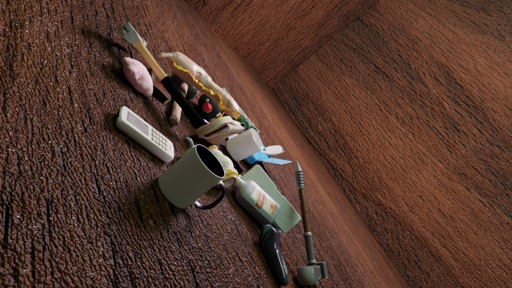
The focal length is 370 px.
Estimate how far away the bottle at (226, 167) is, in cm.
89.6
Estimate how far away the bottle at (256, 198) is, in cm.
94.1
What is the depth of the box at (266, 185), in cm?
102.9
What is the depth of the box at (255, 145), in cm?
113.7
